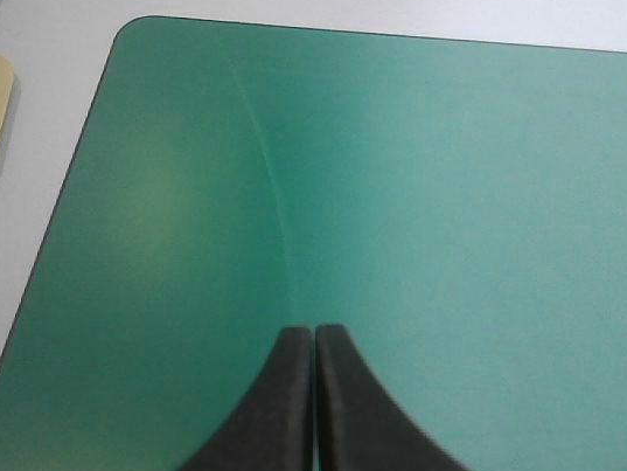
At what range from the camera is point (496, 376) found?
15.27 inches

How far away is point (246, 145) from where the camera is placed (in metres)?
0.471

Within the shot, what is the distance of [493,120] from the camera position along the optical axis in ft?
1.582

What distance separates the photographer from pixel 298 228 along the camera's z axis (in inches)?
17.17

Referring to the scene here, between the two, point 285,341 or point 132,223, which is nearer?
point 285,341

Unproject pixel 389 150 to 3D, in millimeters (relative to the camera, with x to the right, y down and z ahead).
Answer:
(62, -70, 469)

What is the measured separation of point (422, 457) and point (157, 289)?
363 millimetres

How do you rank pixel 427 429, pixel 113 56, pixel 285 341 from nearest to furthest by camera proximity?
pixel 285 341, pixel 427 429, pixel 113 56

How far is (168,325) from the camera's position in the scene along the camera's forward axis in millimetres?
401

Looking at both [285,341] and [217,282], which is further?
[217,282]

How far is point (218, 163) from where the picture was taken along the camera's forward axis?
0.463 meters

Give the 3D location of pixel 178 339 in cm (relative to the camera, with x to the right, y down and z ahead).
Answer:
(-9.2, 7.1, 39.7)

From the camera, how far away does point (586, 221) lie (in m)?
0.439

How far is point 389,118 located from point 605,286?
0.208 m

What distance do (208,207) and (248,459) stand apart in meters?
0.382

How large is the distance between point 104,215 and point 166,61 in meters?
0.161

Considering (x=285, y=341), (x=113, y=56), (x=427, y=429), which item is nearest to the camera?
(x=285, y=341)

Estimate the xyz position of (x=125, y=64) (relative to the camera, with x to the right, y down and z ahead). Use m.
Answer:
(-0.167, -0.152, 0.511)

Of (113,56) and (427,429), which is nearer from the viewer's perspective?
(427,429)

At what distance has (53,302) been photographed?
409 millimetres

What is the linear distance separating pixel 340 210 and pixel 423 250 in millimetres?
69

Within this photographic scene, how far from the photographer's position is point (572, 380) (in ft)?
1.271

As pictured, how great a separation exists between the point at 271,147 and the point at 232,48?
118mm
